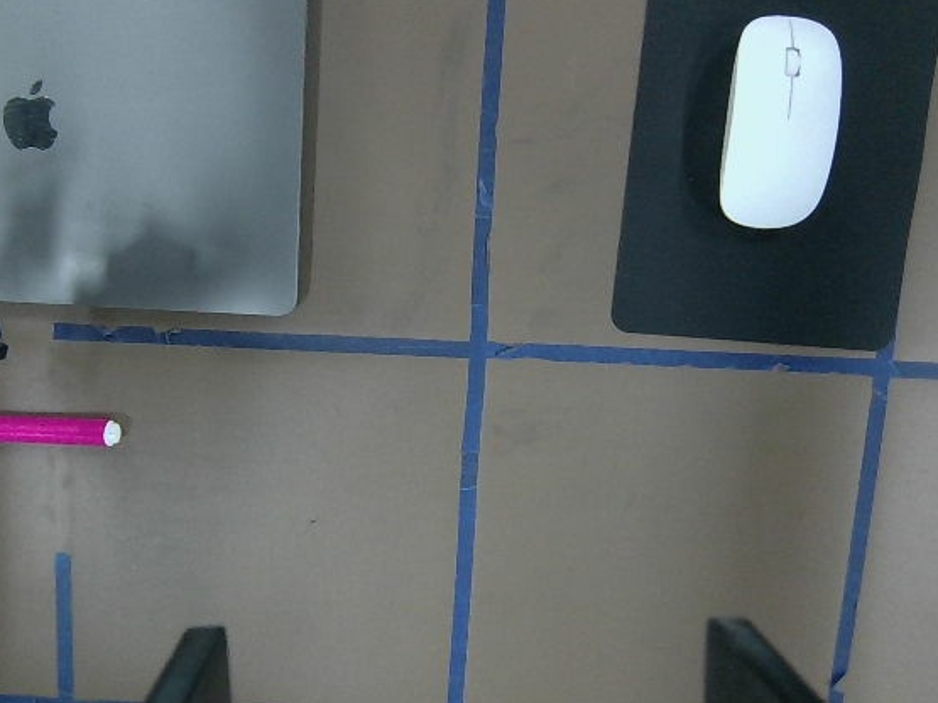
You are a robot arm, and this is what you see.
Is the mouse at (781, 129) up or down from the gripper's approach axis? up
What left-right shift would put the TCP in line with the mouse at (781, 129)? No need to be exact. right: 19 centimetres
